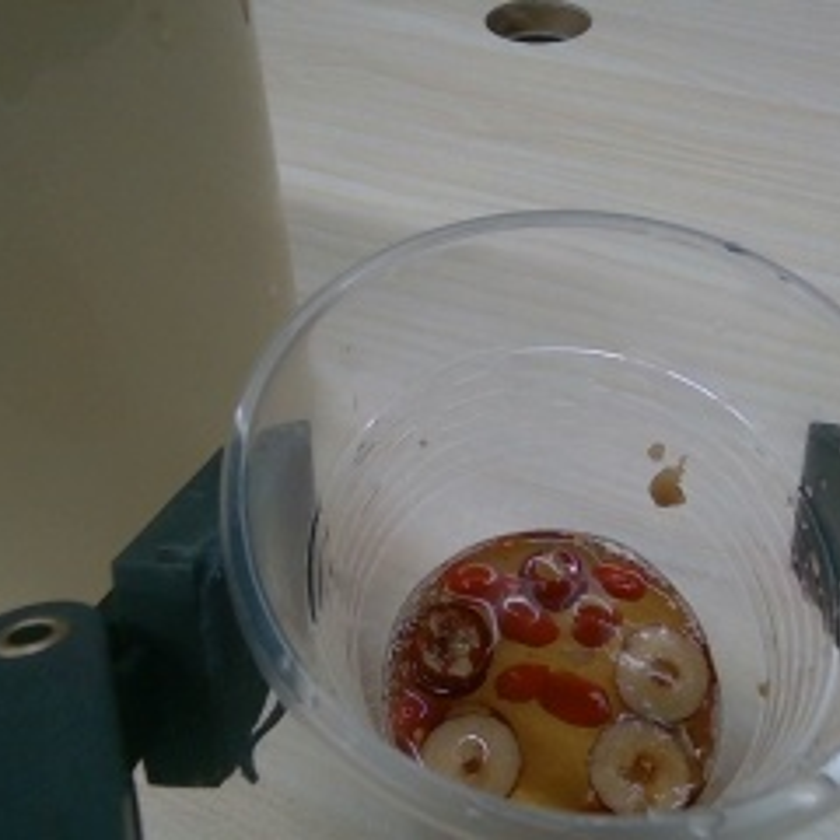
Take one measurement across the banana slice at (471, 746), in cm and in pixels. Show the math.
Actual size ≈ 1.1 cm
Endpoints: (436, 731), (519, 767)
Apparent size = √((519 − 436)² + (767 − 731)²) = 90 px
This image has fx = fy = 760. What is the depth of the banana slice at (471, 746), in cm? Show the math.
Distance from the camera = focal length × actual size ÷ apparent size = 760 × 1.1 ÷ 90 = 9.3 cm
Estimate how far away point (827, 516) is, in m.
0.10
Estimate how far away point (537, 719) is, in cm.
9.2
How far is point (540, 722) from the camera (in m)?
0.09
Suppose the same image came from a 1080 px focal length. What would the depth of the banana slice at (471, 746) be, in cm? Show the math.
Distance from the camera = focal length × actual size ÷ apparent size = 1080 × 1.1 ÷ 90 = 13.2 cm
